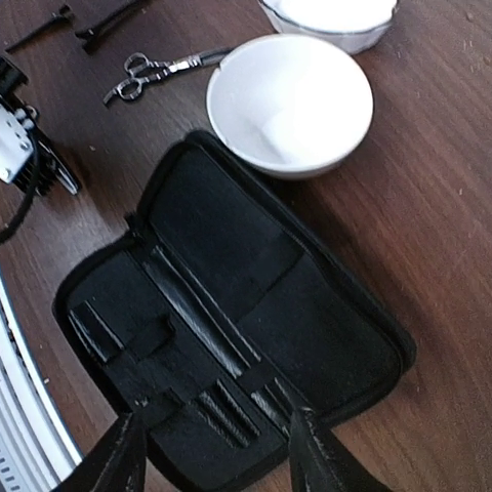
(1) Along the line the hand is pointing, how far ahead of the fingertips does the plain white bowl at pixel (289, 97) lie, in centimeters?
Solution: 22.9
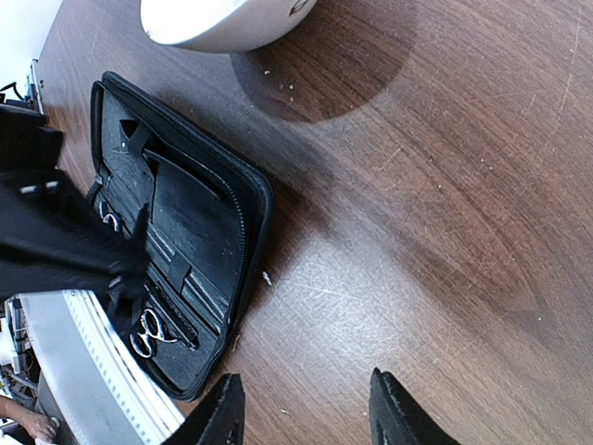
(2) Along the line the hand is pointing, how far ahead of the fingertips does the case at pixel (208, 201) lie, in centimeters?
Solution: 10.2
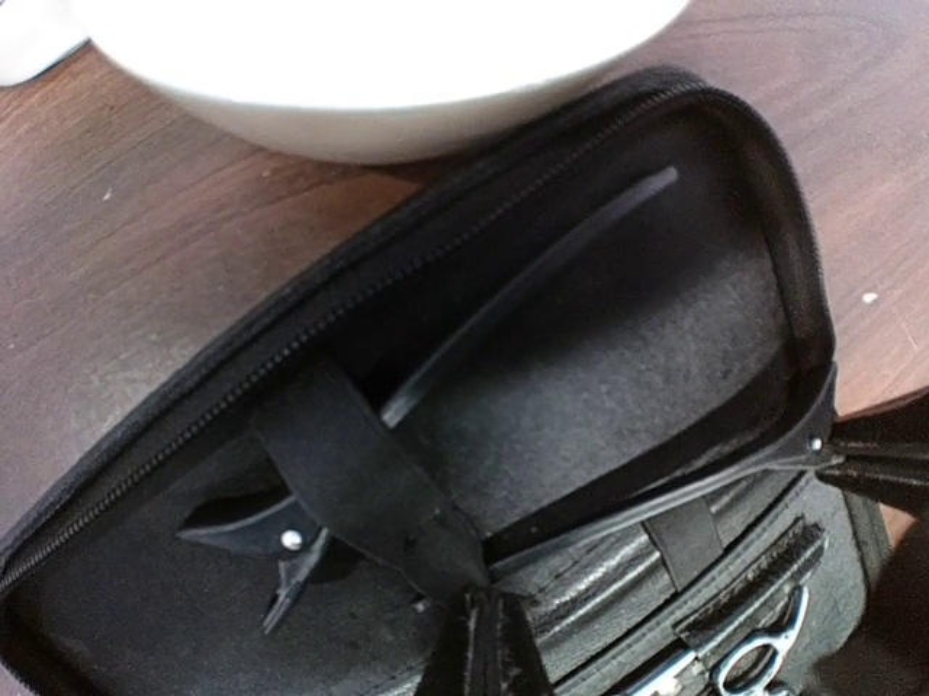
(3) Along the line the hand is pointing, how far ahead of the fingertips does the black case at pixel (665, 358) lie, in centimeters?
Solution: 4.2
